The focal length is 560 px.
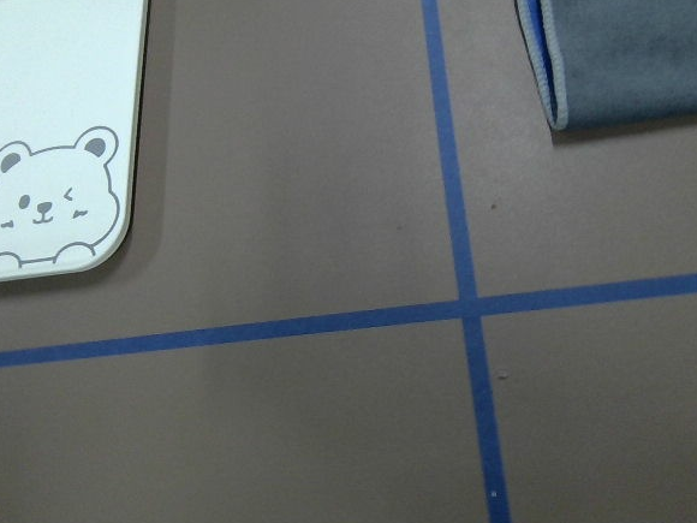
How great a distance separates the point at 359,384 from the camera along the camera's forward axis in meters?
0.30

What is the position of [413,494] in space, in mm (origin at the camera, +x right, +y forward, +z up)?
(33, 278, -116)

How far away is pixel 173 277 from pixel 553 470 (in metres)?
0.24

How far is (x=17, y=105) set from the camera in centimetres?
41.8

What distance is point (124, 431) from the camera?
0.32 m

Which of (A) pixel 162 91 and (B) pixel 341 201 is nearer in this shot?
(B) pixel 341 201

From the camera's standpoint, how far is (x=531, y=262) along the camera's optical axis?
0.986 ft

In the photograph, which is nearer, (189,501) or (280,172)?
(189,501)

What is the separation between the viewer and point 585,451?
268 mm

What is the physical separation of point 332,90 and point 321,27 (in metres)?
0.05

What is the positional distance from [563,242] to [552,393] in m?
0.08

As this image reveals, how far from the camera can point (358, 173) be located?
33.9cm

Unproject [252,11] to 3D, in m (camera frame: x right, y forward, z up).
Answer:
(-0.068, 0.397, 0.179)

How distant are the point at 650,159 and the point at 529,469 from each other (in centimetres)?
17.7

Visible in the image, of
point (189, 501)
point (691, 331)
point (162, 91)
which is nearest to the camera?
point (691, 331)

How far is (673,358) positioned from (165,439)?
0.27 metres

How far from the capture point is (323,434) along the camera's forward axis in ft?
0.97

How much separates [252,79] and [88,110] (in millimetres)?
127

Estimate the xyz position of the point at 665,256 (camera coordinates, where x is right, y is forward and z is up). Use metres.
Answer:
(0.162, 0.287, 0.002)

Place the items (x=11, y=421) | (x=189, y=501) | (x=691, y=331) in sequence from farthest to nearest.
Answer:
(x=11, y=421) > (x=189, y=501) > (x=691, y=331)

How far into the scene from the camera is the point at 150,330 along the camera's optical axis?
338 millimetres

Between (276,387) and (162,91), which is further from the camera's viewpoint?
(162,91)

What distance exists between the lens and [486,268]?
30.5cm
